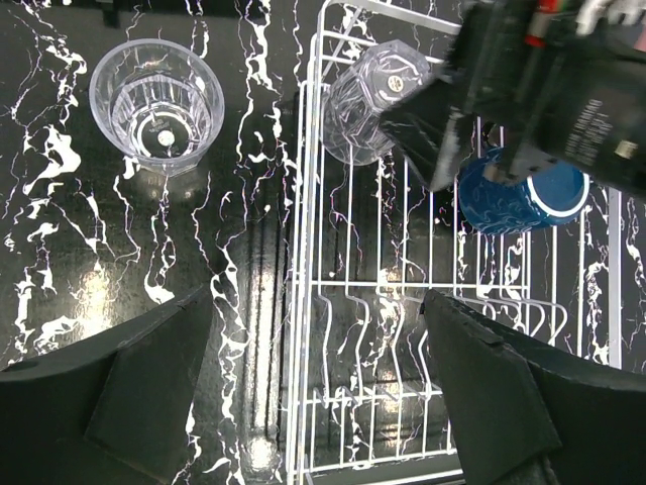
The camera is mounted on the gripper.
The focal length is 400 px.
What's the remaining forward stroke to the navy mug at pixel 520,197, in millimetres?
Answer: 175 mm.
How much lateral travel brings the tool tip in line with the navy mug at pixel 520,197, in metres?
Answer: Right 0.173 m.
